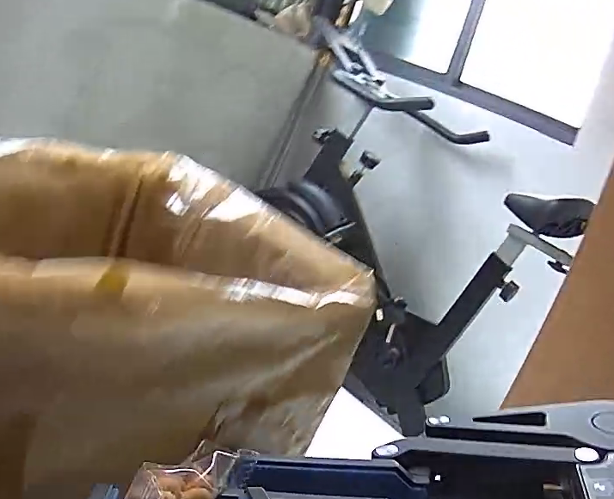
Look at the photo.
the spot at [90, 176] distance from lens (meters):
0.38
the spot at [495, 125] depth estimate (meters):
1.77
the spot at [210, 132] distance to camera (meters):
1.92
sensor-to-spot at [414, 89] distance (meters):
1.96
the spot at [423, 305] depth estimate (meters):
1.86
